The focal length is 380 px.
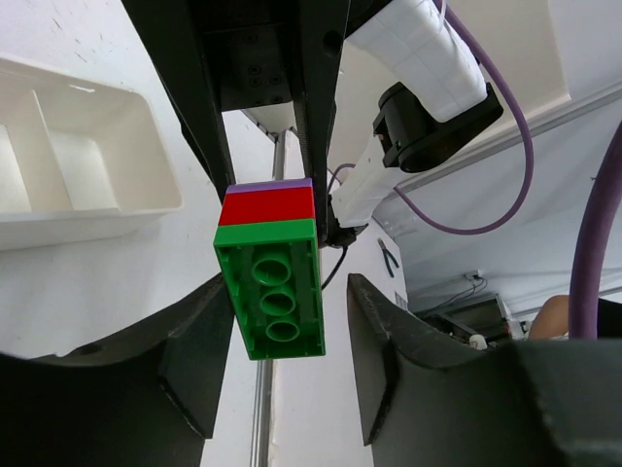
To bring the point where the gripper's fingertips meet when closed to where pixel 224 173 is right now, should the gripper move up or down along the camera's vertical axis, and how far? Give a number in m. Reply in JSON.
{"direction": "up", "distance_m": 0.043}

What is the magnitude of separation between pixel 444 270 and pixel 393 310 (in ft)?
8.634

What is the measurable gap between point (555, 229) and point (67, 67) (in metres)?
2.389

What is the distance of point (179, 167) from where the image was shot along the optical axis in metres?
0.560

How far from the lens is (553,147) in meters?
1.013

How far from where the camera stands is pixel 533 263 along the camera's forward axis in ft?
8.140

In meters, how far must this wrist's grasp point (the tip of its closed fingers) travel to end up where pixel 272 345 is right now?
0.028

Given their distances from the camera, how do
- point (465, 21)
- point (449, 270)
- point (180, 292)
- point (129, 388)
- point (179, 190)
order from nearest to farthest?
point (129, 388)
point (179, 190)
point (180, 292)
point (465, 21)
point (449, 270)

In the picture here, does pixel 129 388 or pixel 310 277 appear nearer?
pixel 129 388

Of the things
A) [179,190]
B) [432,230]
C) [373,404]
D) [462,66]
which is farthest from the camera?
[432,230]

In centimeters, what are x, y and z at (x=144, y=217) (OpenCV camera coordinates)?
(-15.8, -2.0, 37.7)

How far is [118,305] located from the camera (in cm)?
40.4

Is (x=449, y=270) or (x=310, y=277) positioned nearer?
(x=310, y=277)

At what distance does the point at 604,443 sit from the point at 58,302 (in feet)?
1.369

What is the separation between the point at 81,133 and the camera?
0.438 m

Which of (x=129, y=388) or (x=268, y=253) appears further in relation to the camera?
(x=268, y=253)

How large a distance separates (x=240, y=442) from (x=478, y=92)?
475 millimetres

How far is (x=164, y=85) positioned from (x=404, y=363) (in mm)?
126

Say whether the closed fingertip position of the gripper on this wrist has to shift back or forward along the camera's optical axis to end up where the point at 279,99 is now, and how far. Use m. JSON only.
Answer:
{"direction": "forward", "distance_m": 0.050}

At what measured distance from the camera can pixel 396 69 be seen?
31.7 cm

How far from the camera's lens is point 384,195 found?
553mm

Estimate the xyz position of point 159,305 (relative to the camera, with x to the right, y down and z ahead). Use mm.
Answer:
(-169, 80, 447)

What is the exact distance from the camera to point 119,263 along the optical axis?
1.389 feet

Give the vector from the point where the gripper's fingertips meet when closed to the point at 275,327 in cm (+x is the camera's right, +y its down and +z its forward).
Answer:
(-0.6, 1.9, 0.1)

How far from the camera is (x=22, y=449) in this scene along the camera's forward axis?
0.044 metres

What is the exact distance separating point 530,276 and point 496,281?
22.7 centimetres

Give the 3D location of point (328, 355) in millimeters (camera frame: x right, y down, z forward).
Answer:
(44, 215, 695)
